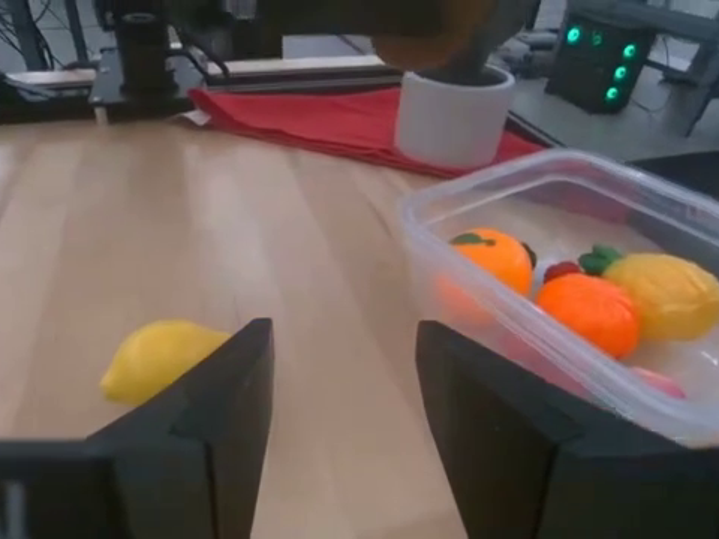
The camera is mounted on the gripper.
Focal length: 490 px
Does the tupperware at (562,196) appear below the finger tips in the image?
No
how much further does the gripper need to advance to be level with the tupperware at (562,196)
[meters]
0.239 meters
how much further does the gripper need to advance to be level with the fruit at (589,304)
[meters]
0.130 meters
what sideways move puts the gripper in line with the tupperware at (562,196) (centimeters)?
Right: 17.1 centimeters
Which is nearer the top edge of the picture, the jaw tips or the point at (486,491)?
The jaw tips
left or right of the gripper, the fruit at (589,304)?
Right
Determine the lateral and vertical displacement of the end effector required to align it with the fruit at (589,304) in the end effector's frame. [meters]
Right: 0.136 meters, down: 0.050 meters
